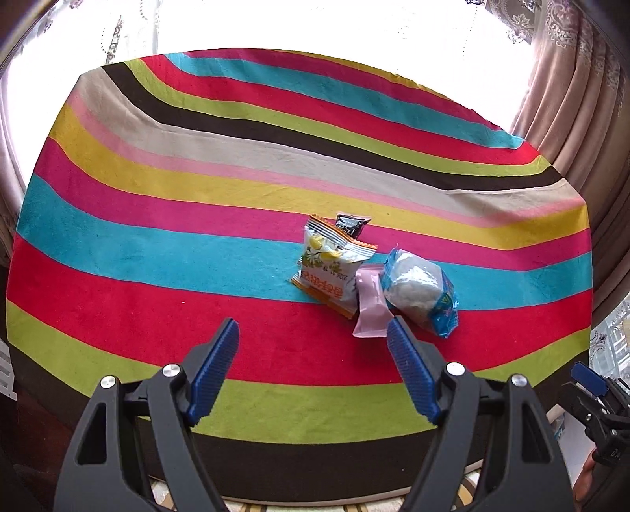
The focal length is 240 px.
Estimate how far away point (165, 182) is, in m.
0.240
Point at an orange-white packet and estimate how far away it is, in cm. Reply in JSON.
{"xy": [331, 268], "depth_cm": 17.4}
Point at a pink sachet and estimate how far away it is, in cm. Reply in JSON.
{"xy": [370, 307], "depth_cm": 16.8}
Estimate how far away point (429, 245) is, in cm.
27.5
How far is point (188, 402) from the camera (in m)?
0.060
